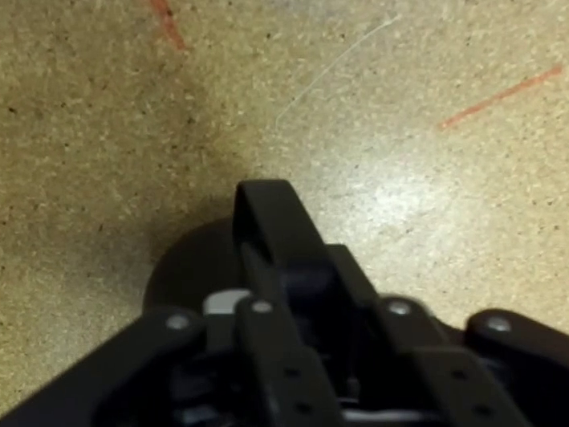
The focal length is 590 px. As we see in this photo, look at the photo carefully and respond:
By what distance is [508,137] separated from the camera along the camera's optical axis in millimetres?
254

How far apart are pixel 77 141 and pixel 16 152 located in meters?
0.023

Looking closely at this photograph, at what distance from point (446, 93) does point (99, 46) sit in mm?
132

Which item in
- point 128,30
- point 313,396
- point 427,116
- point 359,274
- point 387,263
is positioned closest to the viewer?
point 313,396

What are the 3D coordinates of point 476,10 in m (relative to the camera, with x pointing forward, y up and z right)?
(0.225, 0.073, 0.068)

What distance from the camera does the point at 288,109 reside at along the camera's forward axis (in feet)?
0.735

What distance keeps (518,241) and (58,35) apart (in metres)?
0.213

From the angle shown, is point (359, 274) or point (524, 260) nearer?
point (359, 274)

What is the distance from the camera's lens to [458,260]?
0.278 m

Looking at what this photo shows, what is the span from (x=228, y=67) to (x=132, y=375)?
0.137 meters

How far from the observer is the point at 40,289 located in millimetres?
233

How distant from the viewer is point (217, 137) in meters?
0.222

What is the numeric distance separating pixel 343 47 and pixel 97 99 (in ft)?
0.297

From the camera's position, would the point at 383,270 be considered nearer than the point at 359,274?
No

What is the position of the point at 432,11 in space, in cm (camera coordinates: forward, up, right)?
(22.1, 7.2, 5.2)

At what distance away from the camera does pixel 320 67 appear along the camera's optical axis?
0.720 feet

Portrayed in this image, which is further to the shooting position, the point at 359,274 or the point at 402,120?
the point at 402,120

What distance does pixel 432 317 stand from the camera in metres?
0.132

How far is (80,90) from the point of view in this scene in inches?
7.90

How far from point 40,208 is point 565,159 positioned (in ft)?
0.707

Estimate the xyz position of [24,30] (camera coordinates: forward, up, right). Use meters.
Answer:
(0.187, 0.062, -0.087)

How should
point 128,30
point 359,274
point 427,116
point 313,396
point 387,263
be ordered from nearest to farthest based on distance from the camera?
point 313,396 → point 359,274 → point 128,30 → point 427,116 → point 387,263

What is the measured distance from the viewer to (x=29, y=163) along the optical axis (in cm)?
20.8
